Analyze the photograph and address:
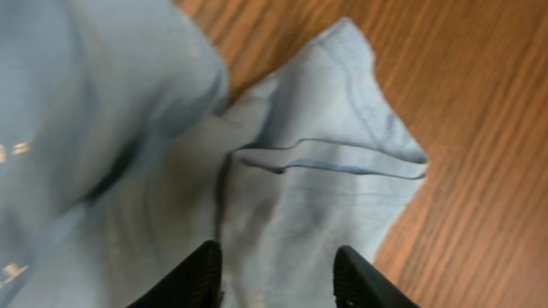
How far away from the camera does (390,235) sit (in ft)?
0.49

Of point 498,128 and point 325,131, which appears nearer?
point 325,131

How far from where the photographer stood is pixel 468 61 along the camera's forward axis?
0.14 m

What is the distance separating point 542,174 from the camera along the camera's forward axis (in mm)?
162

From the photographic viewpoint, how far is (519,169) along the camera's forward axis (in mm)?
158

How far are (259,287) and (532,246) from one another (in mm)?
164

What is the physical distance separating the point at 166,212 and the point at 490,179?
164 millimetres

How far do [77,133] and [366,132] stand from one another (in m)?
0.12

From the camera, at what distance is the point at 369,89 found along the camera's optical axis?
128 mm

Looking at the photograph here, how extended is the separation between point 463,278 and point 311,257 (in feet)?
0.32

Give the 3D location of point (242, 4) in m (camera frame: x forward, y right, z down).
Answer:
(0.117, -0.012, -0.060)

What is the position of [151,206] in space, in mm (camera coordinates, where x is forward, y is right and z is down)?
(117, -48, 21)

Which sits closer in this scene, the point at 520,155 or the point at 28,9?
the point at 28,9

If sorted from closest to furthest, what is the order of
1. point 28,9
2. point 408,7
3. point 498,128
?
point 28,9 → point 408,7 → point 498,128

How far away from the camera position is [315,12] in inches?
4.83

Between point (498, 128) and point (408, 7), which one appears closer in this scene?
point (408, 7)

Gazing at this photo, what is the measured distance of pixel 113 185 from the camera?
115 millimetres

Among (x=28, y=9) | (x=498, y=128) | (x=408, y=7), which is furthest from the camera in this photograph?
(x=498, y=128)

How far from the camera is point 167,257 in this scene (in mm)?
122

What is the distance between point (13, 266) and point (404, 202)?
0.16 m

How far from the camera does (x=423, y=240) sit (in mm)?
154

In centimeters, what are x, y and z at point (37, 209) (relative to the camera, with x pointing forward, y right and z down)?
(11.2, -8.8, 2.1)

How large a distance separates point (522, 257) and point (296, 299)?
0.14 meters
